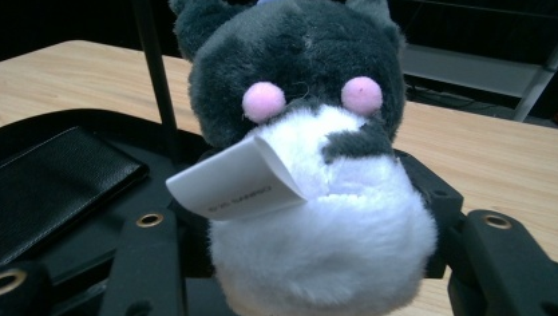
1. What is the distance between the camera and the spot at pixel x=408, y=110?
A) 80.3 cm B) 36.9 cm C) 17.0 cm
B
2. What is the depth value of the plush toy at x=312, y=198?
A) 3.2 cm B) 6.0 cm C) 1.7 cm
B
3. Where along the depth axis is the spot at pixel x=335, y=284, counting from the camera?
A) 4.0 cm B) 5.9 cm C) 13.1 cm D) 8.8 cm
B
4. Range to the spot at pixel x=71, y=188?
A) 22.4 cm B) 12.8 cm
A
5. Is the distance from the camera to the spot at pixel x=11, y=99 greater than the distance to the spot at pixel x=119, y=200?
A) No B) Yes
B
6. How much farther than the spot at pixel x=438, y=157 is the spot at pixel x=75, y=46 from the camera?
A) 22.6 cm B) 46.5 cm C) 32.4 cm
A
